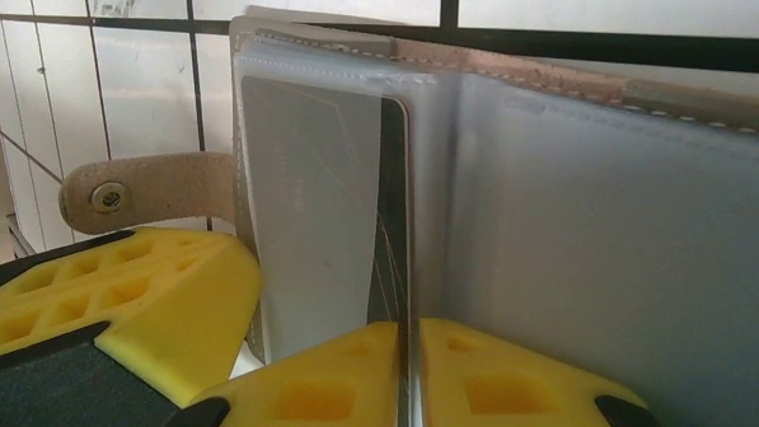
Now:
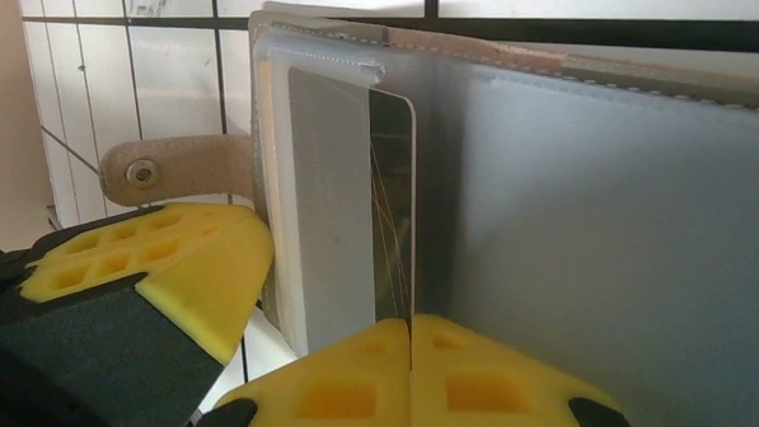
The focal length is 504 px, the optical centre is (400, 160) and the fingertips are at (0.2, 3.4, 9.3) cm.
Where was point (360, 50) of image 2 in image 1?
[362, 64]
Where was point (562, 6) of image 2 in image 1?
[615, 19]
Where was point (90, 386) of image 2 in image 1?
out of view
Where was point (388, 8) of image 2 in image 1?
[395, 14]
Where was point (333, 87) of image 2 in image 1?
[328, 104]
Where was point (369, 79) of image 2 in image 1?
[372, 97]
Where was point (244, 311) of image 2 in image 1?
[228, 359]
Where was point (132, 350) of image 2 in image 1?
[92, 413]
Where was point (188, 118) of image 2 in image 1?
[161, 128]
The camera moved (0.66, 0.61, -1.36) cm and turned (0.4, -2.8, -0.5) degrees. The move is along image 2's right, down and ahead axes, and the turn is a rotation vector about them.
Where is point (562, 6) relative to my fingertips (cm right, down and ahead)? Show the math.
In image 1: (615, 19)
Lens distortion: small
With the camera's turn undone = (615, 19) rotated by (-0.4, 2.8, 0.5) degrees = (646, 22)
Shift in x = 646 - 562 = 84 px
Pixels from centre = 646 - 400 = 246 px
Depth = (focal length * move right - pixels from centre * move ahead) / shift = (504 * 0.66 - 246 * (-1.36)) / 84 = (332.64 - (-334.56)) / 84 = 667.2 / 84 = 7.9 cm
Right of the camera = (x - centre x) * depth / focal length = (562 - 400) * 7.9 / 504 = 2.5 cm
Down from the camera = (y - centre y) * depth / focal length = (6 - 160) * 7.9 / 504 = -2.4 cm
Offset = (right, down, depth) - fingertips = (2.5, -2.4, 7.9) - (0.2, 3.4, 9.3) = (2.3, -5.8, -1.4) cm
Between the fingers? no
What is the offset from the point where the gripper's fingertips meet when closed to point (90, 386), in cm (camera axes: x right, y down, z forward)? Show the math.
In image 1: out of view, so can't triangulate
Depth by eye ≈ 12.6 cm
Right of the camera = (x - centre x) * depth / focal length = (90 - 400) * 12.6 / 504 = -7.8 cm
Down from the camera = (y - centre y) * depth / focal length = (386 - 160) * 12.6 / 504 = 5.6 cm
Offset = (right, down, depth) - fingertips = (-7.8, 5.6, 12.6) - (0.2, 3.4, 9.3) = (-8.0, 2.2, 3.3) cm
Between the fingers? no
